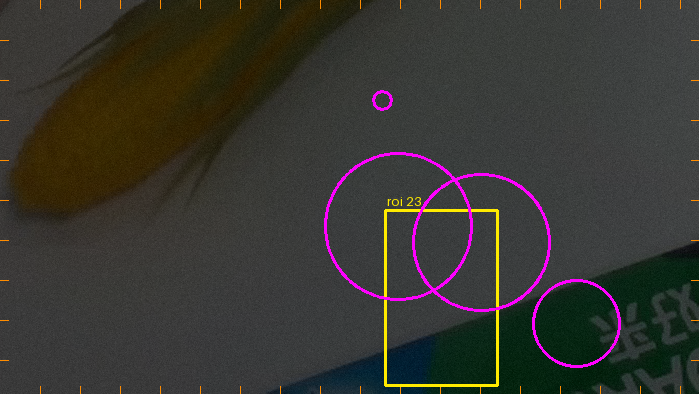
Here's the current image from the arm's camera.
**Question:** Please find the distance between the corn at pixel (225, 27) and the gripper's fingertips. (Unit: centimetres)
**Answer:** 31.3cm

